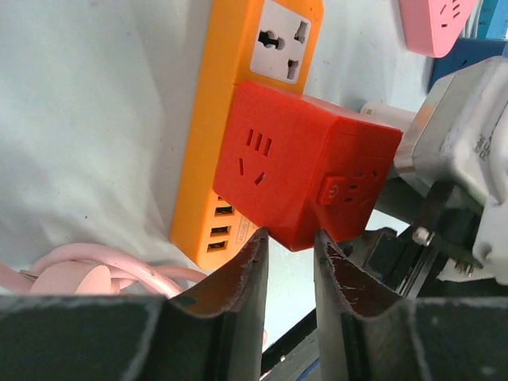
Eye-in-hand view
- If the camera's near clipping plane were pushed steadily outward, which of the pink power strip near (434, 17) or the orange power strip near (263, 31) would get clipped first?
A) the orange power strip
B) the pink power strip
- A
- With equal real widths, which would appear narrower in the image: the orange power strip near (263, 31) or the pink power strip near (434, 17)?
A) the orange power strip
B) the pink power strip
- B
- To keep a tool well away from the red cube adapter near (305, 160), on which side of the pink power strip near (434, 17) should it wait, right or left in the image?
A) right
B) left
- A
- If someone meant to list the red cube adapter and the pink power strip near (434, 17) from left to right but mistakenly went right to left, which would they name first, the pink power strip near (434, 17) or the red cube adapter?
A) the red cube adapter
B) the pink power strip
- B
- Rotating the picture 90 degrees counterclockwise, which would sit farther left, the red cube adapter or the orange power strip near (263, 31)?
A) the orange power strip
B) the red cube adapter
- A
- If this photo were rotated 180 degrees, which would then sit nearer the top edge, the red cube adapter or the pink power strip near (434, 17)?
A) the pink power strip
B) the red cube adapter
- B
